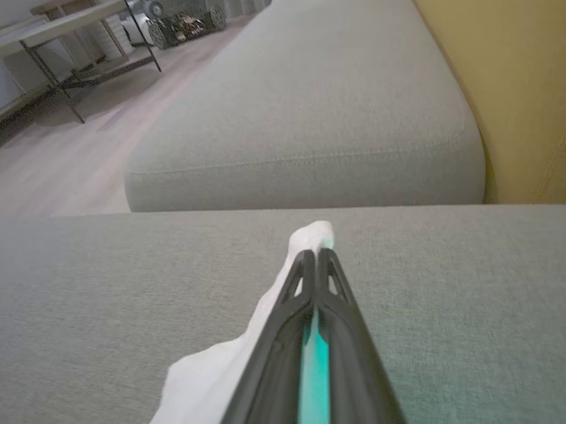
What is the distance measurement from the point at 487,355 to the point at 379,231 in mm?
108

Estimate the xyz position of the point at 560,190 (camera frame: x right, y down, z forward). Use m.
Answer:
(0.308, -0.026, 0.289)

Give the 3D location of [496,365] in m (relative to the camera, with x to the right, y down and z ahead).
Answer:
(0.104, 0.075, 0.125)

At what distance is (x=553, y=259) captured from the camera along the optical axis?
0.526 ft

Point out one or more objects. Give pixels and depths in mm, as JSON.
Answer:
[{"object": "dark-framed table", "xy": [71, 23], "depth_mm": 1639}]

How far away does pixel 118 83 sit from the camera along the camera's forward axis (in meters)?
2.30

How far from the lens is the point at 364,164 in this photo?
37.0 centimetres

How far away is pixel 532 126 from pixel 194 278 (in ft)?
1.23

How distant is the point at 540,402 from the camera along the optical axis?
4.30 inches

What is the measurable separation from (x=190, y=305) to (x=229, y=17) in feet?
12.09

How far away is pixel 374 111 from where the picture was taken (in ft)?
1.30

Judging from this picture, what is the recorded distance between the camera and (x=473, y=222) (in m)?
0.20

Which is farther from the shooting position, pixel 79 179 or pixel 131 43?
pixel 131 43

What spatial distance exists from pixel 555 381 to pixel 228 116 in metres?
0.48

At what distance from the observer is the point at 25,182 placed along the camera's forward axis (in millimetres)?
1439

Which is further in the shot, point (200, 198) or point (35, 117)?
point (35, 117)

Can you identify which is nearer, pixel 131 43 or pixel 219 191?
pixel 219 191

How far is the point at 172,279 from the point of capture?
228 mm
